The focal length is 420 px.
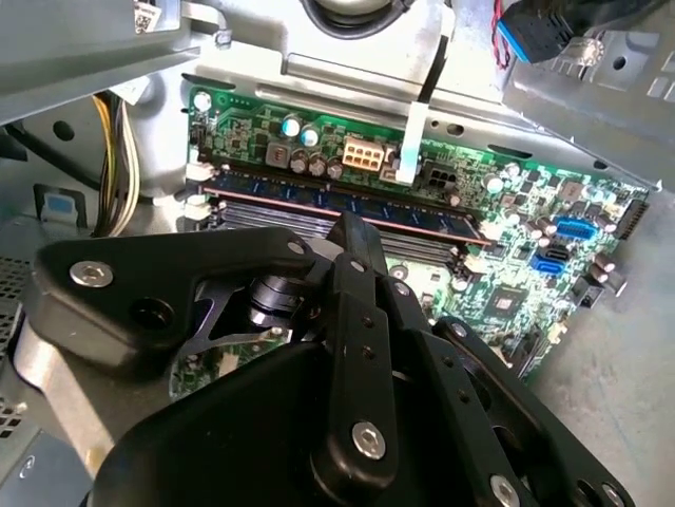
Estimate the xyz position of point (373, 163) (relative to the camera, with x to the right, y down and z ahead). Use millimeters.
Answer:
(18, -44, 205)

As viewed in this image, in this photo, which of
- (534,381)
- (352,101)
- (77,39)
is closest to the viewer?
(77,39)

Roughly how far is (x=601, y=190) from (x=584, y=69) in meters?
0.097

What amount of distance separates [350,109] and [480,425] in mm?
170

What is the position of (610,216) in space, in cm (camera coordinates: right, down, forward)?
(15.3, -2.1, 23.1)

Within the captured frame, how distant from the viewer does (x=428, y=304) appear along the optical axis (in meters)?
0.260

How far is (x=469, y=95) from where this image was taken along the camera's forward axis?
21.3 cm

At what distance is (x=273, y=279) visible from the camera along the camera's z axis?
4.17 inches

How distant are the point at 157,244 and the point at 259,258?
24 mm

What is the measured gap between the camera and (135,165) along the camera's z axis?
0.215m

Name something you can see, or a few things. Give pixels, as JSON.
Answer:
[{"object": "ram", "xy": [348, 204]}]

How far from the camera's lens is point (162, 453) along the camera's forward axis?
0.054 metres

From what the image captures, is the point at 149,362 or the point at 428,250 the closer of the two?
the point at 149,362

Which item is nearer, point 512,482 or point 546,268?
point 512,482

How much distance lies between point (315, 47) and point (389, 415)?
18.2 centimetres

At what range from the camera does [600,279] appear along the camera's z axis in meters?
0.240

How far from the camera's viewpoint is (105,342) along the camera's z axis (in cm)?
6.3

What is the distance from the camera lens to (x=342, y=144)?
207 mm
